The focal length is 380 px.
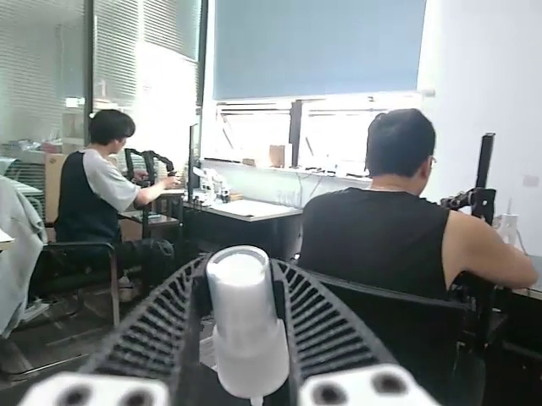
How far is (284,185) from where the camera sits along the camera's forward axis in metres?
2.878

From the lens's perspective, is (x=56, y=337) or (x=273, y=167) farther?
(x=273, y=167)

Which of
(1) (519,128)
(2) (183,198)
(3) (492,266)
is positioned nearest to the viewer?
(3) (492,266)

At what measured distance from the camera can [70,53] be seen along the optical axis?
106.49 inches

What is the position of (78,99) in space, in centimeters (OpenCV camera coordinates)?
(-134.6, -71.6, 277.3)

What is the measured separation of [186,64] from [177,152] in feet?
2.494

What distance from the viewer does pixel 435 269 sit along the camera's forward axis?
2.586 ft

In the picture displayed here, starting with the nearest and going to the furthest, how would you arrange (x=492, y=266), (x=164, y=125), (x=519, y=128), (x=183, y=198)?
1. (x=492, y=266)
2. (x=519, y=128)
3. (x=183, y=198)
4. (x=164, y=125)

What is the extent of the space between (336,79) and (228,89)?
1.046m

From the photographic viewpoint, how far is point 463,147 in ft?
6.638

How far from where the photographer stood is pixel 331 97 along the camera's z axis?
2557mm

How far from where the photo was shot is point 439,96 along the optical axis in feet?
6.837

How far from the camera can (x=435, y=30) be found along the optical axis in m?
2.068

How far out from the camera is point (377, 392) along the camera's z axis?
0.075m

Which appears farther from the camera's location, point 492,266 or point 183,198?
point 183,198

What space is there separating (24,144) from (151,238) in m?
1.221

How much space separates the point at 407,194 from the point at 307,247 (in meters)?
0.266

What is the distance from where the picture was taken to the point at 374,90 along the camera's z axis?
92.72 inches

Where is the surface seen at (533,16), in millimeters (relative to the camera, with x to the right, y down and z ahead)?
(1238, -843, 1757)

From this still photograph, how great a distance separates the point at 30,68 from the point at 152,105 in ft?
2.931

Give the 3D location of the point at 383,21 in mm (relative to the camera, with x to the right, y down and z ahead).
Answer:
(695, -1049, 2278)

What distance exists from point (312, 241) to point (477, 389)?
1.790 feet

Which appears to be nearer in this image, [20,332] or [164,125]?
[20,332]
